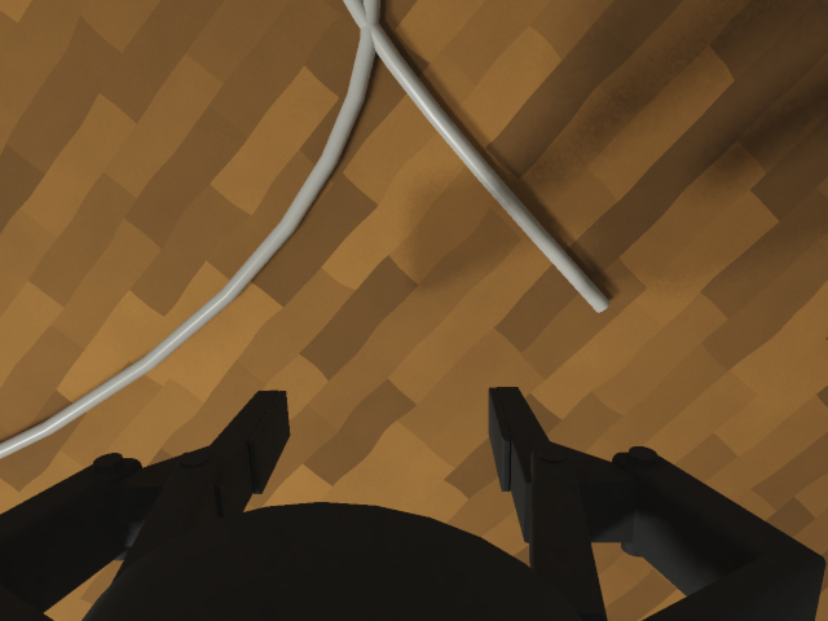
1. Looking at the image, does pixel <776, 282> sit to the right of the end effector?
yep
2. What move in the plane normal to the approach direction makes the tool tip face pixel <696, 207> head-on?
Adjust 0.097 m to the right and 0.042 m up.
3. What lateral offset separates pixel <540, 64> from the gripper's fingertips?
Just about 0.043 m to the right.
4. Tell me how much farther the gripper must advance to line up with pixel <540, 64>.
Still 0.065 m.
5. How much does the wrist need to advance for the fingertips to be even with pixel <776, 282>?
I'd say 0.066 m.
